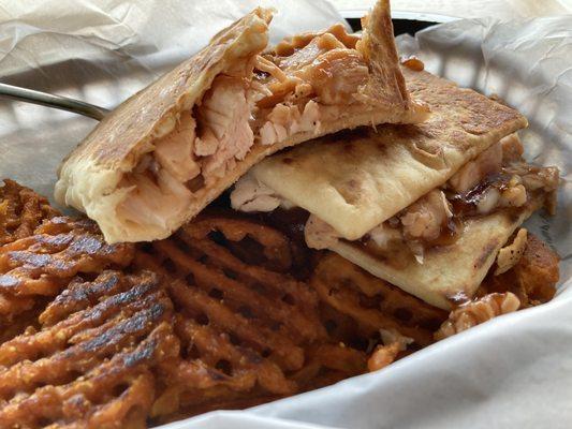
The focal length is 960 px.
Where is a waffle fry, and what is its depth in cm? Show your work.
Position in the image: (240, 315)
Edge pixels: (182, 227), (292, 393)
Apparent span = sqrt((292 - 182)**2 + (393 - 227)**2) = 199 px
True span ~ 5.9 cm
Depth = focal length * true span / apparent span = 960 * 5.9 / 199 = 28.5 cm
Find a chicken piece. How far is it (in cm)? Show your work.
Position in the image: (224, 126)
Edge pixels: (217, 176), (232, 77)
Apparent span = sqrt((232 - 217)**2 + (176 - 77)**2) = 100 px
True span ~ 2.9 cm
Depth = focal length * true span / apparent span = 960 * 2.9 / 100 = 27.8 cm
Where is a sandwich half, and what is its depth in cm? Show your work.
Position in the image: (411, 191)
Edge pixels: (231, 201), (556, 181)
Apparent span = sqrt((556 - 231)**2 + (201 - 181)**2) = 326 px
True span ~ 10.1 cm
Depth = focal length * true span / apparent span = 960 * 10.1 / 326 = 29.7 cm
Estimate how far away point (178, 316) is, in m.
0.281
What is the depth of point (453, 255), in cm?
29.1
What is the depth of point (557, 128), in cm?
35.4
